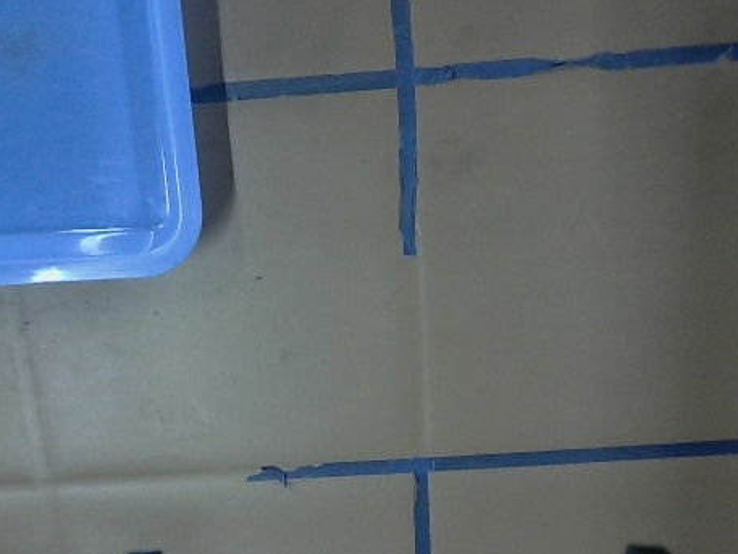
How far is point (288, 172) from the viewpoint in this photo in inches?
17.29

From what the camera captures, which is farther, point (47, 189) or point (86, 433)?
point (86, 433)

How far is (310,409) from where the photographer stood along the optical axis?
47.2cm

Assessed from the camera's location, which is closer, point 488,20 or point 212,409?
point 488,20

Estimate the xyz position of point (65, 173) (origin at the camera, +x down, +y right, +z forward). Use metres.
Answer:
(-0.061, -0.178, 0.436)

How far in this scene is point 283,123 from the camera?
433 millimetres

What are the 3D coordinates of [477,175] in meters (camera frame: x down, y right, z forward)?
(-0.059, 0.063, 0.442)

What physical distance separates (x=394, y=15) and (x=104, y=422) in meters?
0.305

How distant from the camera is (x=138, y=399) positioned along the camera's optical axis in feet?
1.538

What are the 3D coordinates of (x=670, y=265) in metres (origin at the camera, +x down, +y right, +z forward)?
(-0.007, 0.179, 0.456)

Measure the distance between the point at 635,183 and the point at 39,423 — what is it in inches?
15.58

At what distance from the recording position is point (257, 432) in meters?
0.475

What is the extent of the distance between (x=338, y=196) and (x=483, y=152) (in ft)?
0.288

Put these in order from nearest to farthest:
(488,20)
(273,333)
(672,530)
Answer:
(488,20) → (273,333) → (672,530)

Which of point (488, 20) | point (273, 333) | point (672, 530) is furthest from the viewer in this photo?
point (672, 530)

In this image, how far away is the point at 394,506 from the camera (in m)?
0.487

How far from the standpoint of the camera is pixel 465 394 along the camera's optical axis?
472 mm

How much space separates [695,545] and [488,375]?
18.2 centimetres

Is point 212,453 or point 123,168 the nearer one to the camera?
point 123,168

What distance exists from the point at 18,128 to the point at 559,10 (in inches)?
12.37

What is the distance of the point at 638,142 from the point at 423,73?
130 mm

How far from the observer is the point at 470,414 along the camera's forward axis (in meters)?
0.474

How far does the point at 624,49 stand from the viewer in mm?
428
